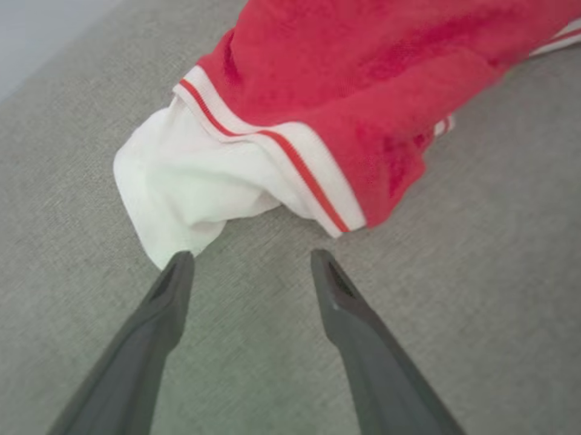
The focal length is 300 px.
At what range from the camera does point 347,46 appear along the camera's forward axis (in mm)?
147

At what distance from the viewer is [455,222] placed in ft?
0.486

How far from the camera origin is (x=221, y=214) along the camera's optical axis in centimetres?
13.1

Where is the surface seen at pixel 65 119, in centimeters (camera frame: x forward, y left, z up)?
(18.8, 15.8, 6.9)

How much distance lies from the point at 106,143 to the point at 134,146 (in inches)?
2.36

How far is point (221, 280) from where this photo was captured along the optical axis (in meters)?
0.147

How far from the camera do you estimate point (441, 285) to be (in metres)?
0.143

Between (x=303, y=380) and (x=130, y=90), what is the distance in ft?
0.663

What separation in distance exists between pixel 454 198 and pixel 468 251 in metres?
0.026

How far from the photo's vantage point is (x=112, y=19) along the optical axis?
0.698 ft

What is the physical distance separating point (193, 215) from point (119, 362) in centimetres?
7.6

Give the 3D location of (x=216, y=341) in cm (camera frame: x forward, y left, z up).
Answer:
(14.0, 3.6, -6.0)

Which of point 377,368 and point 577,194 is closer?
point 377,368

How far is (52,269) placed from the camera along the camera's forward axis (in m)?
0.158

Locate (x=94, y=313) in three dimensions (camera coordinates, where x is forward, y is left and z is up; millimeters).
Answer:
(148, 105, -52)

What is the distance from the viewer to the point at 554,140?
0.507 feet

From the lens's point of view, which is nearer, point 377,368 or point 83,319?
point 377,368

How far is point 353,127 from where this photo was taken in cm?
11.6

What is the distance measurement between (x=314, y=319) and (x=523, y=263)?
0.098m

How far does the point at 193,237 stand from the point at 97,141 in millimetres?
110

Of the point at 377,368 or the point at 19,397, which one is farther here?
the point at 19,397
